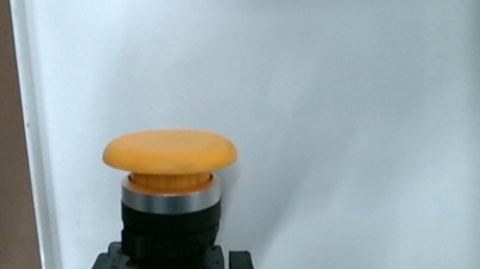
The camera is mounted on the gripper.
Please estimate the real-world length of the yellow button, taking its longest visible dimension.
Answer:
around 1.6 inches
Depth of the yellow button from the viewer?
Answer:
5.3 inches, roughly.
